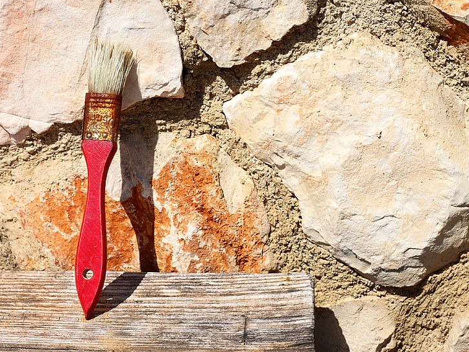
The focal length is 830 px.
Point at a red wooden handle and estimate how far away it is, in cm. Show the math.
Location: (93, 225)
Edges: (87, 317), (99, 141)
Size in the image = √((99 − 87)² + (317 − 141)²) = 176 px
Physical size ≈ 12.2 cm
Depth = focal length × physical size / size in the image = 830 × 12.2 / 176 = 57.5 cm
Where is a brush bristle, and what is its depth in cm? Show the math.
Location: (108, 67)
Edges: (102, 93), (113, 42)
Size in the image = √((113 − 102)² + (93 − 42)²) = 52 px
Physical size ≈ 3.6 cm
Depth = focal length × physical size / size in the image = 830 × 3.6 / 52 = 57.5 cm
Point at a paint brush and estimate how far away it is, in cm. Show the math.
Location: (98, 162)
Edges: (87, 318), (108, 41)
Size in the image = √((108 − 87)² + (318 − 41)²) = 278 px
Physical size ≈ 19.2 cm
Depth = focal length × physical size / size in the image = 830 × 19.2 / 278 = 57.3 cm
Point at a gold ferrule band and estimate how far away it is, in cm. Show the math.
Location: (102, 117)
Edges: (99, 139), (104, 94)
Size in the image = √((104 − 99)² + (139 − 94)²) = 45 px
Physical size ≈ 3.1 cm
Depth = focal length × physical size / size in the image = 830 × 3.1 / 45 = 57.2 cm
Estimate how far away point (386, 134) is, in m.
0.566
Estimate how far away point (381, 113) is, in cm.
56.7
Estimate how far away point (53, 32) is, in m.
0.593
